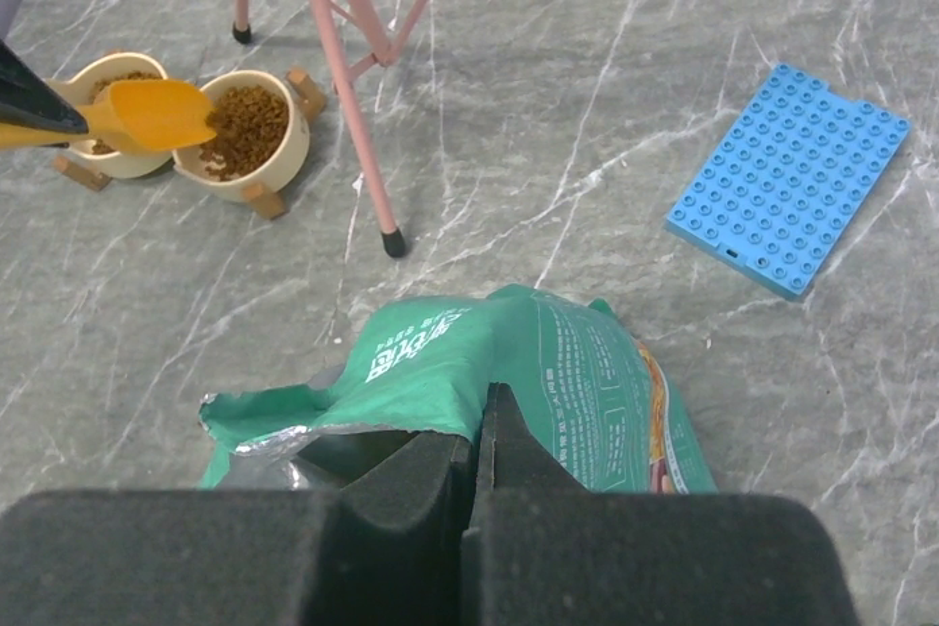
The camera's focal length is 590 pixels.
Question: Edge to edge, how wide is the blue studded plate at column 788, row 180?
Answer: ~128 millimeters

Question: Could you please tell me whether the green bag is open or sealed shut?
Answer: It is open.

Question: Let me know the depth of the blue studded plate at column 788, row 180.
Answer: ~503 millimeters

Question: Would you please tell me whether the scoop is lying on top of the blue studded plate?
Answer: No, the scoop is not on the blue studded plate.

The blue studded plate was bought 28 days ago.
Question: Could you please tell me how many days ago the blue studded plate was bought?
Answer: The blue studded plate was bought 28 days ago.

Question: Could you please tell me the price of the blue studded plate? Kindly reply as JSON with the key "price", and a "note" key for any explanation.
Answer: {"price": null, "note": "The price can't be told from the photo."}

